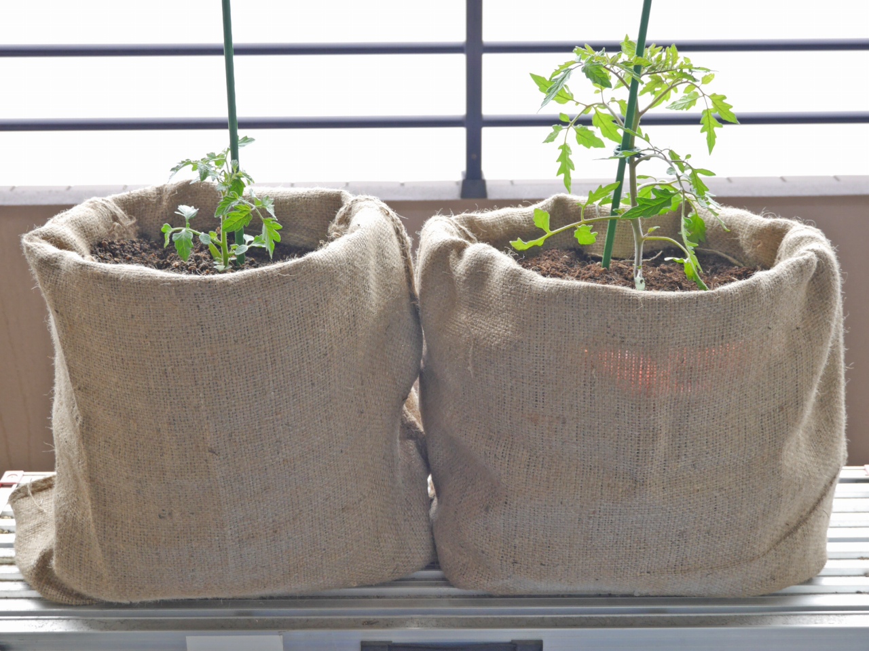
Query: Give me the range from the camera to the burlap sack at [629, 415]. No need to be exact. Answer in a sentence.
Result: From the viewpoint of this photo, the burlap sack at [629, 415] is 38 in away.
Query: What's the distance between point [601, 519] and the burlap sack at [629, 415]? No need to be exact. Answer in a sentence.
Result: The estimated distance from the burlap sack at [629, 415] to point [601, 519] is 4 in.
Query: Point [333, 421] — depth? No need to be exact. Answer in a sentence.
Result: The camera is separated from point [333, 421] by 39 in.
